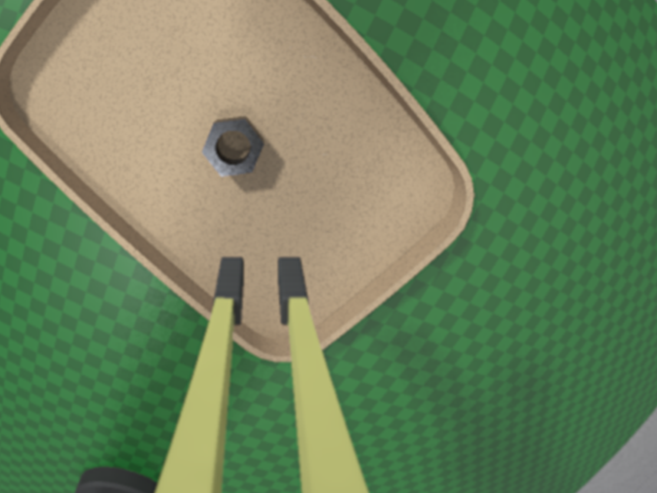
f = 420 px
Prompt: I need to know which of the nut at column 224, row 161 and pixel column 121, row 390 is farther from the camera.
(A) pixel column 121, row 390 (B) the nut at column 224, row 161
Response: A

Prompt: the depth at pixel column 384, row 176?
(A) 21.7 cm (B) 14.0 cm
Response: A

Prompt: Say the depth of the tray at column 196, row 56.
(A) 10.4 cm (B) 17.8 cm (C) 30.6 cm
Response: B

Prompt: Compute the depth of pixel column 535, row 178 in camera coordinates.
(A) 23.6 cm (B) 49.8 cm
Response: A

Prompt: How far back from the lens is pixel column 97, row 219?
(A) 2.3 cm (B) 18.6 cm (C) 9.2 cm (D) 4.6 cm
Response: B

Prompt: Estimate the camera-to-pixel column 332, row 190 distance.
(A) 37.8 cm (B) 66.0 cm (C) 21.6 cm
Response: C

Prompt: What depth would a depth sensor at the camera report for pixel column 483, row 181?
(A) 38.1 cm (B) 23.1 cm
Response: B

